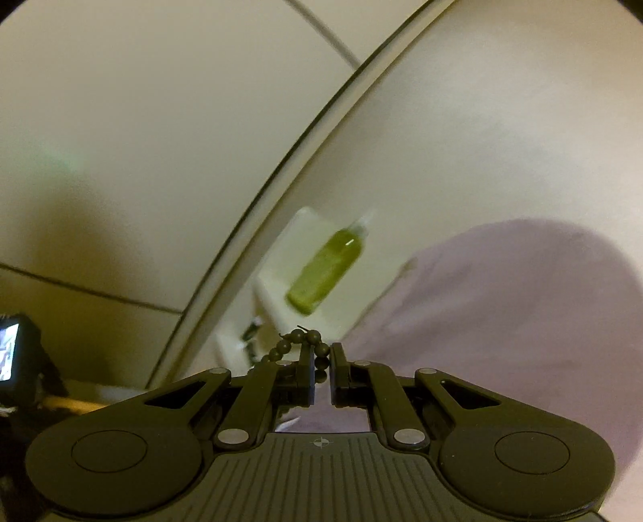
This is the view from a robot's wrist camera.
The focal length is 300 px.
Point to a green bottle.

<328, 273>

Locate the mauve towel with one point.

<502, 313>

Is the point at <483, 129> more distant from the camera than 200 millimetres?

Yes

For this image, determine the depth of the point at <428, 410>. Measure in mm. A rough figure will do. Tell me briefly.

Its depth is about 72 millimetres.

